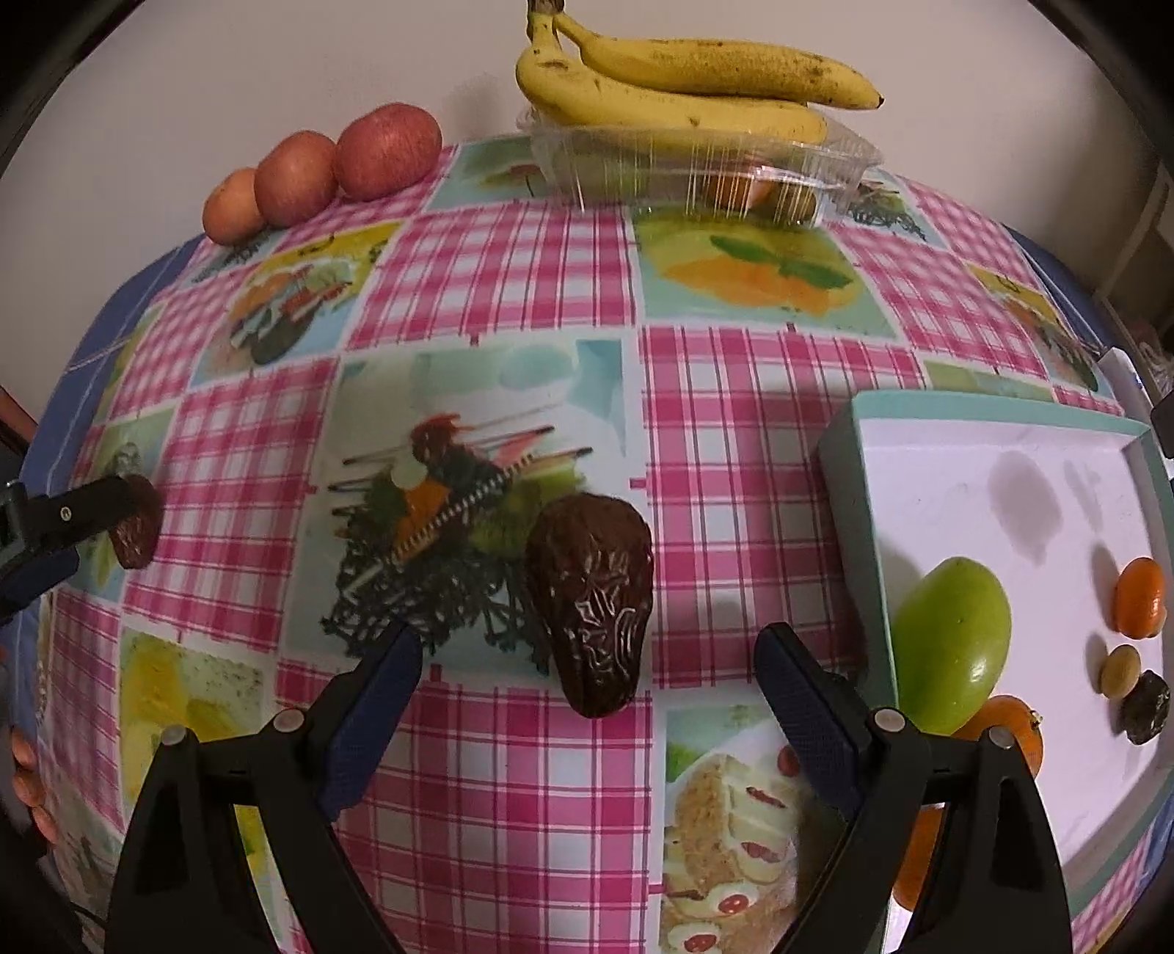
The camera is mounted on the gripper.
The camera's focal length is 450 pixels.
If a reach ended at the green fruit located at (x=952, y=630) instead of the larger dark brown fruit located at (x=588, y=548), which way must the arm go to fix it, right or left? left
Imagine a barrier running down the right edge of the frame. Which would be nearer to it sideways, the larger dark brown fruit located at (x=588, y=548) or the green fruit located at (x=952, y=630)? the green fruit
